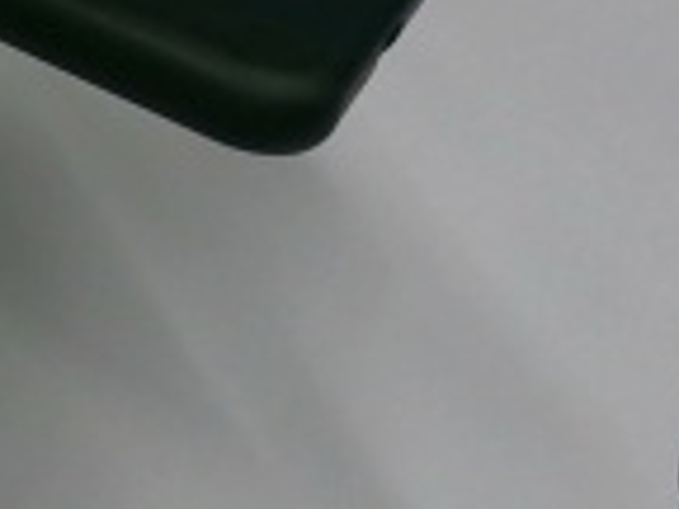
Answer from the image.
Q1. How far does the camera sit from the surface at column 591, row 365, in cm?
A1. 26.3 cm.

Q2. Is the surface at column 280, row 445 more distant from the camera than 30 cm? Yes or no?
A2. No.

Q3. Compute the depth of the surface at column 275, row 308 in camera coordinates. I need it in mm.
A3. 233 mm.

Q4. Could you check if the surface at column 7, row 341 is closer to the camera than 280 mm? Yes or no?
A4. Yes.

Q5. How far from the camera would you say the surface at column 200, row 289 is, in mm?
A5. 228 mm.

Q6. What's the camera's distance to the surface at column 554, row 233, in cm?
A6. 29.2 cm.

